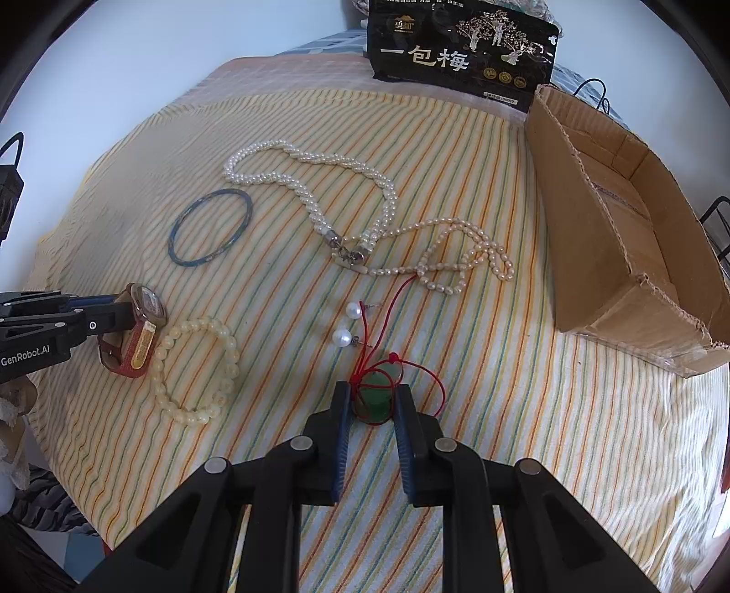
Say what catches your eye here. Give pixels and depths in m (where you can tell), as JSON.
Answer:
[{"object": "open box", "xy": [629, 255]}, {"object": "green pendant", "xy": [375, 397], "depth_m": 0.118}, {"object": "striped cloth", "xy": [502, 410], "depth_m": 0.116}]

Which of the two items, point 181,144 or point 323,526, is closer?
point 323,526

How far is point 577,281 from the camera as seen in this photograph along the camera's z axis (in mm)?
107

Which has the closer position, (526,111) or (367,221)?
(367,221)

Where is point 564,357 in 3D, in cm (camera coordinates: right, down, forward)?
(10.7, 2.1, 12.4)

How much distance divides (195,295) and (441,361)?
144mm

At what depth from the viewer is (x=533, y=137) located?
0.579 feet

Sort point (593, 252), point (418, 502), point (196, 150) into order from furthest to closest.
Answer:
point (196, 150), point (593, 252), point (418, 502)

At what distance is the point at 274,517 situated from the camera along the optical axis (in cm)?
5.0

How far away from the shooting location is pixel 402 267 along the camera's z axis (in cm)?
14.8

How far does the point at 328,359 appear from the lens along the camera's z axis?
0.424ft

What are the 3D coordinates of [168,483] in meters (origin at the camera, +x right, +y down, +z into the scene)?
(-0.107, 0.089, 0.102)

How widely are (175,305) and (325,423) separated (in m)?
0.126

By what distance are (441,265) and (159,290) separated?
18.0cm

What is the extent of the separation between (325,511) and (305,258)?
129mm

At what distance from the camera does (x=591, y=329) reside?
0.339 feet

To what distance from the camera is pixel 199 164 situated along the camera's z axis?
0.661ft

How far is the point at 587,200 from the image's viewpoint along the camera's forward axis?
92 mm
